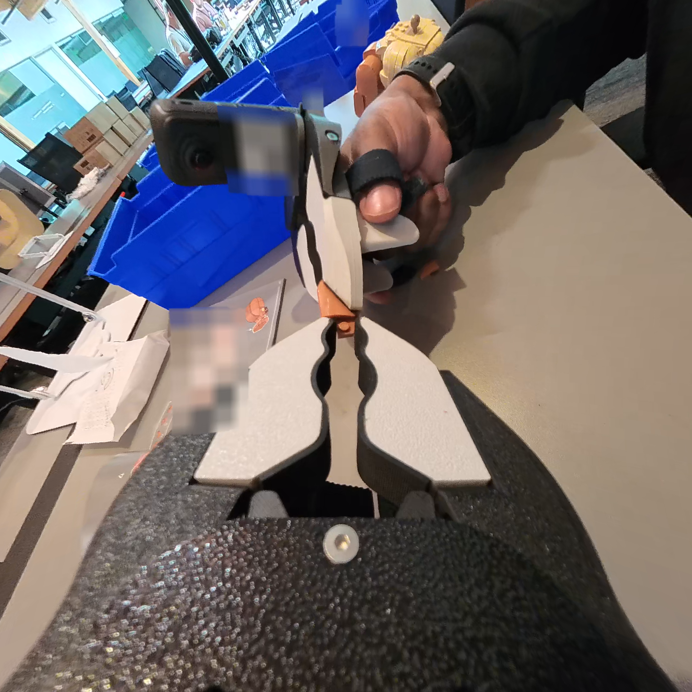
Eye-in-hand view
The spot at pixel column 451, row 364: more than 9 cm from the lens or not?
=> Yes.
